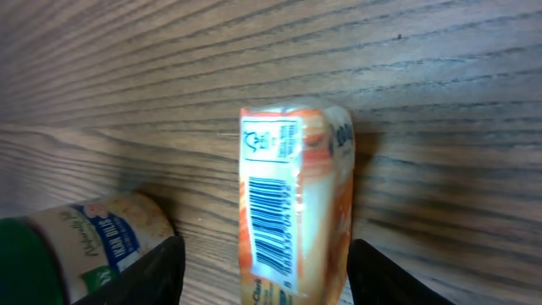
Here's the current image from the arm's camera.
### What's the straight-line gap from fingertip to the orange pack @ (295, 195)?
3.5 cm, roughly.

